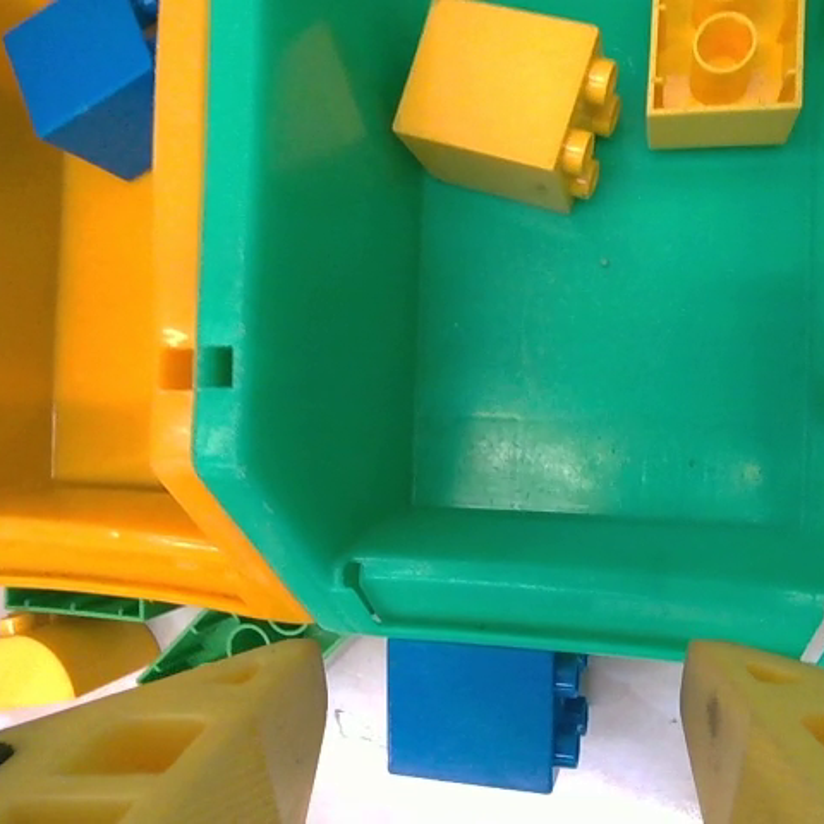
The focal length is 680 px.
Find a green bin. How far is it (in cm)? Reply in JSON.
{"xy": [727, 402], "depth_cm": 16.4}
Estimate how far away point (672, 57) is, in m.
0.152
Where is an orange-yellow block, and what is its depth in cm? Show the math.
Pixel: (727, 72)
Endpoints: (651, 74), (802, 74)
Size in pixels = 802 - 651 = 151 px
Actual size ≈ 3.1 cm
Depth = focal length × actual size / size in pixels = 680 × 3.1 / 151 = 14.0 cm
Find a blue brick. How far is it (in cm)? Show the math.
Pixel: (493, 716)
Endpoints: (389, 706), (585, 726)
Size in pixels = √((585 - 389)² + (726 - 706)²) = 197 px
Actual size ≈ 4.6 cm
Depth = focal length × actual size / size in pixels = 680 × 4.6 / 197 = 15.9 cm
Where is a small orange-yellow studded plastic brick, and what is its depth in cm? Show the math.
Pixel: (508, 102)
Endpoints: (411, 74), (613, 128)
Size in pixels = √((613 - 411)² + (128 - 74)²) = 209 px
Actual size ≈ 4.9 cm
Depth = focal length × actual size / size in pixels = 680 × 4.9 / 209 = 15.9 cm
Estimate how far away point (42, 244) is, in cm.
20.3
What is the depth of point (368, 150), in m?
0.148
